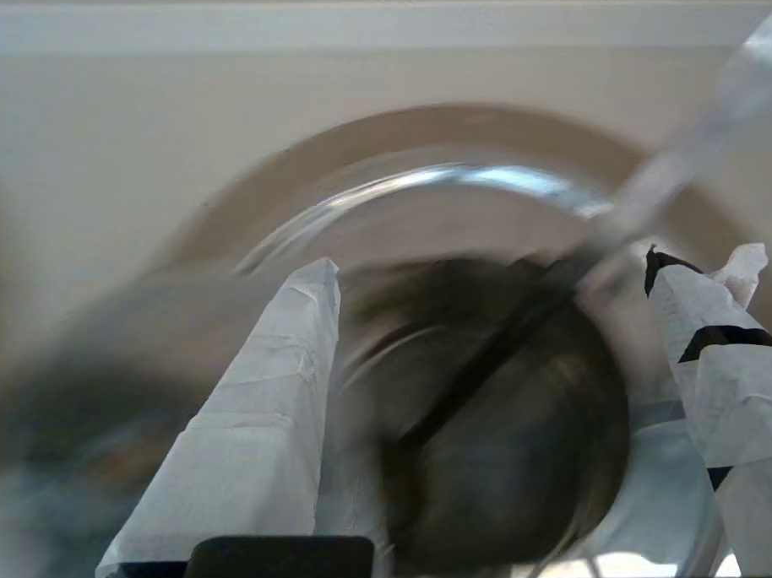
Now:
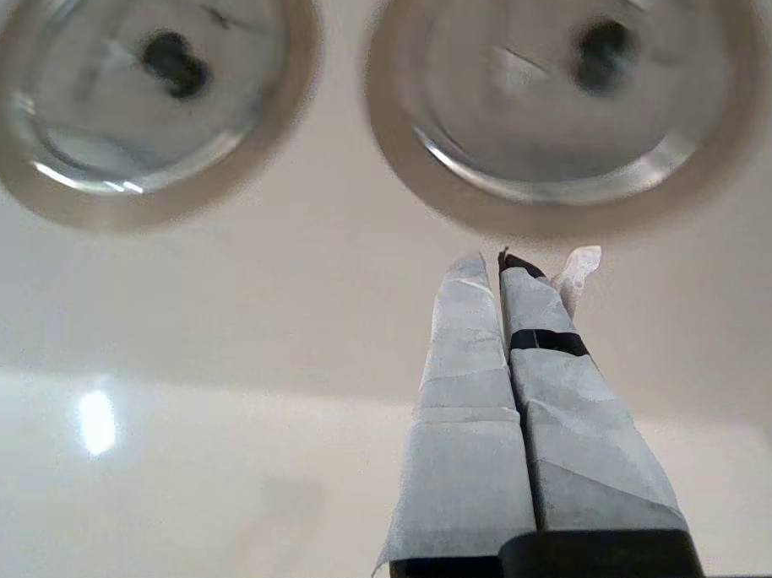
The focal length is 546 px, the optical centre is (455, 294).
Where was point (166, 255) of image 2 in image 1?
out of view
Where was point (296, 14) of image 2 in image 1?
out of view
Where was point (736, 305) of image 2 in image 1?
out of view
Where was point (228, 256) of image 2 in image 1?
out of view
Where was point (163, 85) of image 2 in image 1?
out of view
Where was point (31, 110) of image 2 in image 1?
out of view
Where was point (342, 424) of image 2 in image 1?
out of view
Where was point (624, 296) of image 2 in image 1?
out of view
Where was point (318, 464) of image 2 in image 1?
out of view
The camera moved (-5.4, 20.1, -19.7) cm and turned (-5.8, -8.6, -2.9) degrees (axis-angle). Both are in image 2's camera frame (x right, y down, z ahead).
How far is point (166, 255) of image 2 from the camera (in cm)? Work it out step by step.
Match in image 1: out of view, so can't triangulate
Estimated depth: about 42.3 cm
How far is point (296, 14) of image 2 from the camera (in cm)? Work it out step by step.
Match in image 1: out of view, so can't triangulate
Estimated depth: about 47.8 cm
